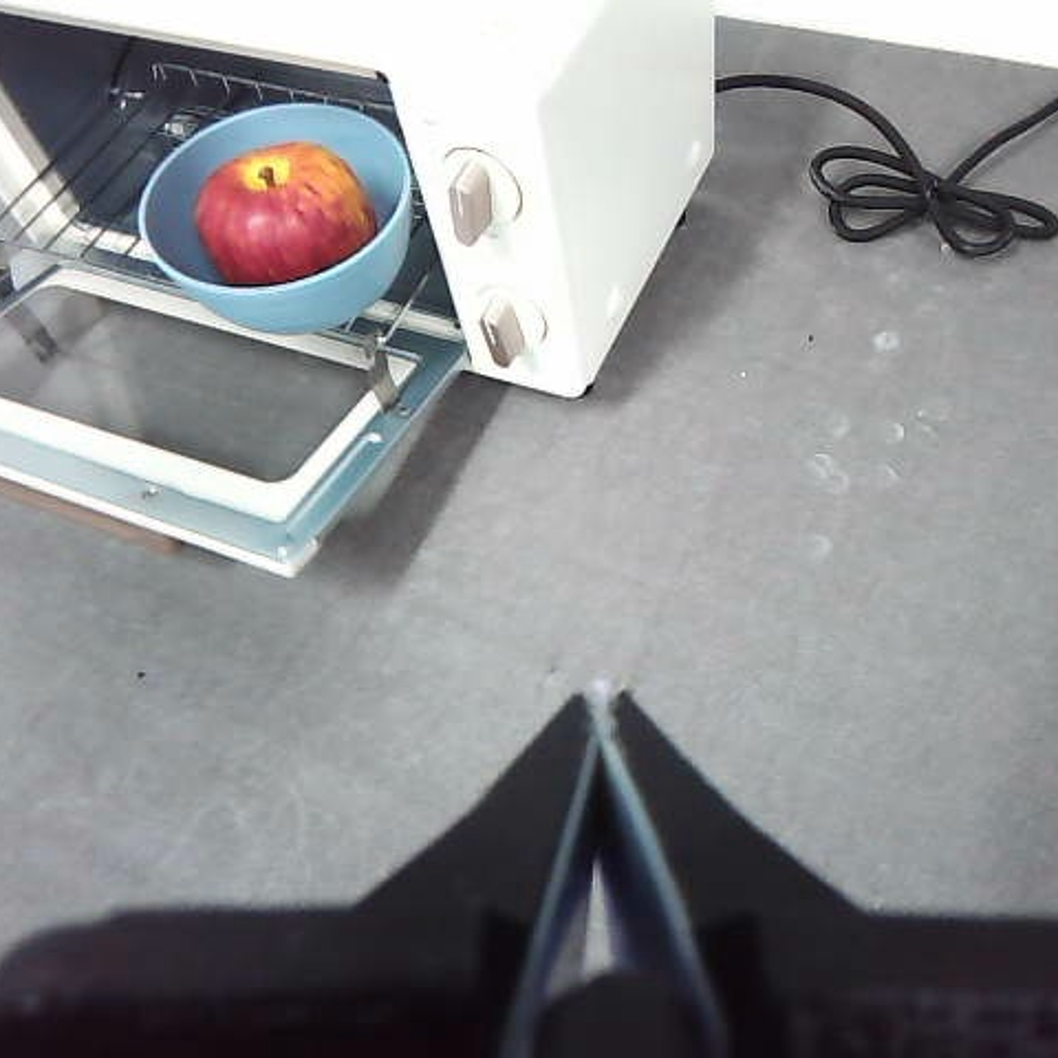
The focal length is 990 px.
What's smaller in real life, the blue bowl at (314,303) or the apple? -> The apple
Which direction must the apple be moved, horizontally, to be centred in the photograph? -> Right
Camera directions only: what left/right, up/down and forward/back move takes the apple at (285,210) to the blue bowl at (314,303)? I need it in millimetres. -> Right: 13mm, then down: 40mm, then back: 5mm
